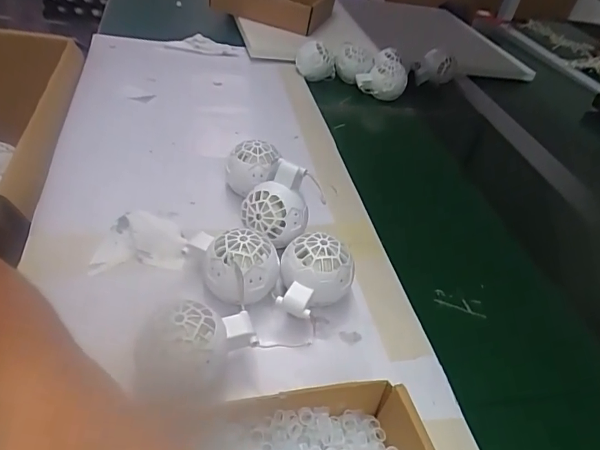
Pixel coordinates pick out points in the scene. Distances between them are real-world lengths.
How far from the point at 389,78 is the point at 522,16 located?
2.357 feet

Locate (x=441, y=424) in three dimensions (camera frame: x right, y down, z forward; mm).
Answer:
(103, 146, 333)

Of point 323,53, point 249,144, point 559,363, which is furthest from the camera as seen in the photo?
point 559,363

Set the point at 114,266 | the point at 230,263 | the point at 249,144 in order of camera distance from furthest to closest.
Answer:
the point at 249,144 → the point at 114,266 → the point at 230,263

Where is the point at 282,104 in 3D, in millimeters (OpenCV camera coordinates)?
(-26, -176, 664)

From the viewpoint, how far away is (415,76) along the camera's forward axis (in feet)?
2.65

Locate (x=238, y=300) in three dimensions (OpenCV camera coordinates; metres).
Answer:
(-0.050, 0.061, 0.366)

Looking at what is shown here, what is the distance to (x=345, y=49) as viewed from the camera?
0.74 m

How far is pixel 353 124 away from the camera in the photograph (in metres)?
0.73

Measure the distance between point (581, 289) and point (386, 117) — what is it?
1.855 ft

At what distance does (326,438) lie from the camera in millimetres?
271

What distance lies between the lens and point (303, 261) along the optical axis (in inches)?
14.65

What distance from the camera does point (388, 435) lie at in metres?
0.29

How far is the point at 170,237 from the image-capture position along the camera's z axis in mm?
414

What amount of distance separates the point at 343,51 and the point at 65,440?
719 mm

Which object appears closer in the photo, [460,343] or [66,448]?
[66,448]

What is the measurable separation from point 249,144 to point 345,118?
0.32 m

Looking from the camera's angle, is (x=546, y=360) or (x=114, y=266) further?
(x=546, y=360)

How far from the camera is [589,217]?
90.2cm

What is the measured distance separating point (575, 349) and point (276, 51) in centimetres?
87.2

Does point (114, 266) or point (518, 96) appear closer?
point (114, 266)

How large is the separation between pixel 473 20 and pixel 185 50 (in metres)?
0.85

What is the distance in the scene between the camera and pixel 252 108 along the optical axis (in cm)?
70.1
